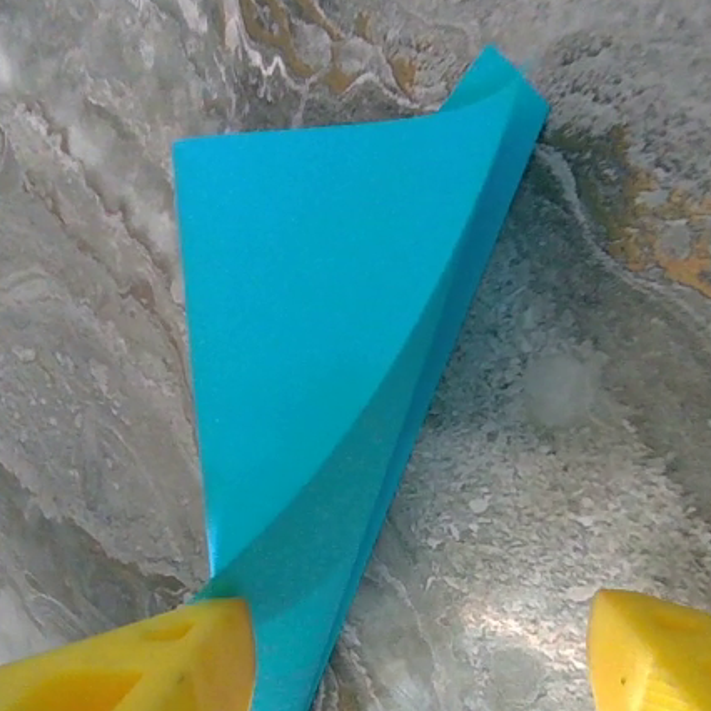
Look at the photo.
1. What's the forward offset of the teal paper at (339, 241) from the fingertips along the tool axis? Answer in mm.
Approximately 38 millimetres
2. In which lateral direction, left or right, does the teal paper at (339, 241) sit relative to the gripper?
Left
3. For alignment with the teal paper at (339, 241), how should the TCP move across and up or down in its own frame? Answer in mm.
Left 13 millimetres / up 46 millimetres
